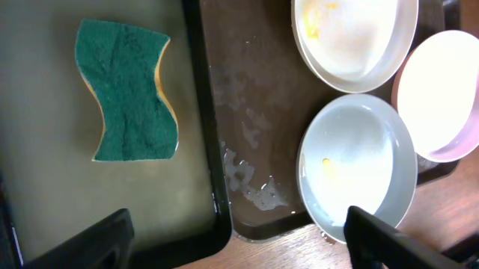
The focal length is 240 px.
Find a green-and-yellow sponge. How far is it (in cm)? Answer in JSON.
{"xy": [118, 48], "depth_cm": 19.8}
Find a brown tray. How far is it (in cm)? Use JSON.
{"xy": [272, 96], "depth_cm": 28.2}
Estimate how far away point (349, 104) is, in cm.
30.8
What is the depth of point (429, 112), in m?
0.36
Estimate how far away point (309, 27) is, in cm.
28.1
